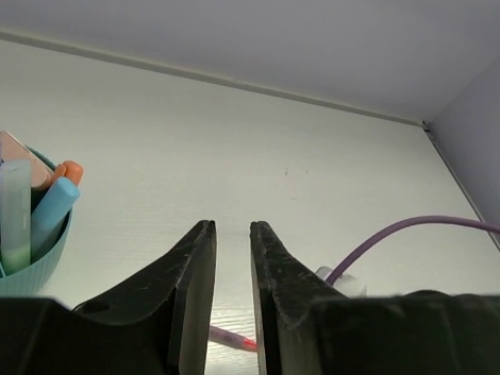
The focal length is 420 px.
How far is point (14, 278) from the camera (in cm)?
32.0
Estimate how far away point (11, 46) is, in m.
0.59
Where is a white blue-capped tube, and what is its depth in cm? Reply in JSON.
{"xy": [15, 208], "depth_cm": 31.0}
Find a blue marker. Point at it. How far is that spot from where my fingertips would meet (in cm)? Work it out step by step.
Where the fingertips would meet: at (231, 227), depth ≈ 14.9 cm
Blue marker: at (52, 214), depth ≈ 33.8 cm
Forward = object depth − fingertip depth = 33.8 − 14.9 = 18.9 cm
Right of the fingertips ≈ -15.3 cm
Down from the fingertips ≈ 1.0 cm
Total distance = √(forward² + right² + down²) = √(18.9² + (-15.3)² + 1.0²) = 24.3 cm
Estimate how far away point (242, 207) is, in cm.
58.2
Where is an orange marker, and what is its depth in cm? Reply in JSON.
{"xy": [70, 174], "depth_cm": 35.9}
